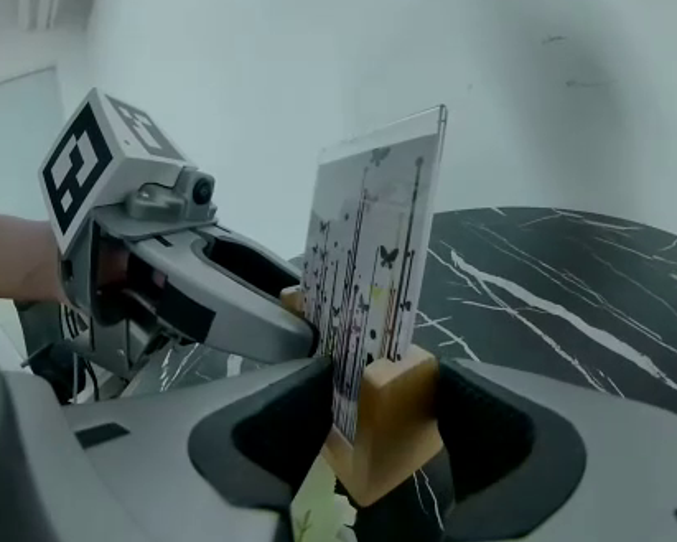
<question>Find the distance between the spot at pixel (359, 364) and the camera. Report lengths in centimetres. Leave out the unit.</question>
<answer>10.9</answer>
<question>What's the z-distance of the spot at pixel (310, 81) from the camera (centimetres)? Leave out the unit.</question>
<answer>45.3</answer>
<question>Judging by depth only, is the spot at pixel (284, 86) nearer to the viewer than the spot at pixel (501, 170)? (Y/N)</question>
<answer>N</answer>
